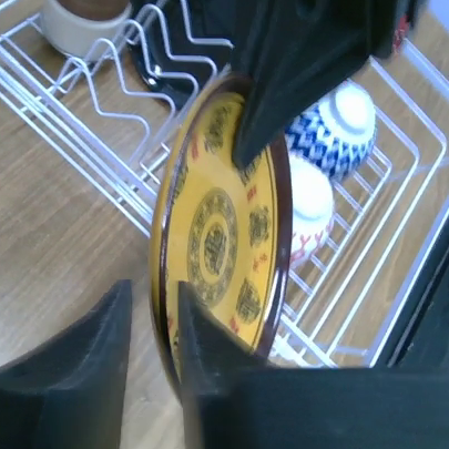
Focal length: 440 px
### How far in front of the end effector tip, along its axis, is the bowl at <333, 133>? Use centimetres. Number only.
25.6

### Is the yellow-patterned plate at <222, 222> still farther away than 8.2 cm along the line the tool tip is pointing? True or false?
False

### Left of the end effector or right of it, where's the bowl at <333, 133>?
right

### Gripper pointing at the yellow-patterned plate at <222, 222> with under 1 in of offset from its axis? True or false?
False

